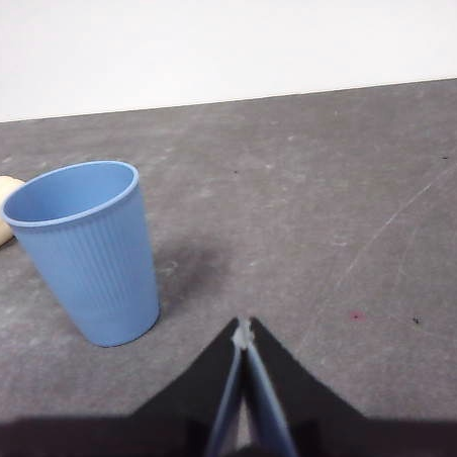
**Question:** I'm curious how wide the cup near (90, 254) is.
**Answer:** approx. 7.1 cm

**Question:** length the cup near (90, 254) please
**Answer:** approx. 12.4 cm

